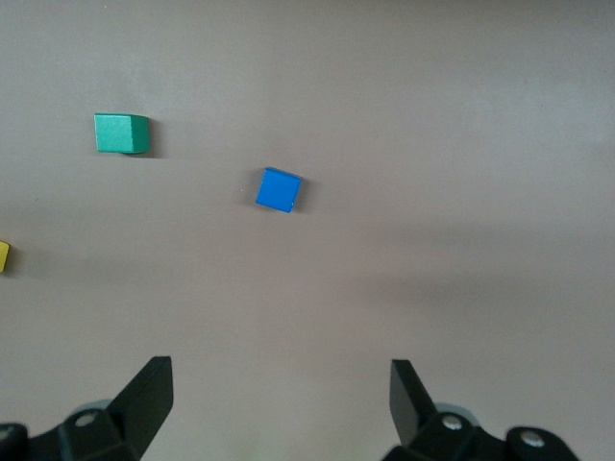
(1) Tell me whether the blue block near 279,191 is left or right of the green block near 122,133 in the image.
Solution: right
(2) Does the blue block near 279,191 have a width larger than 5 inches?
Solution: no
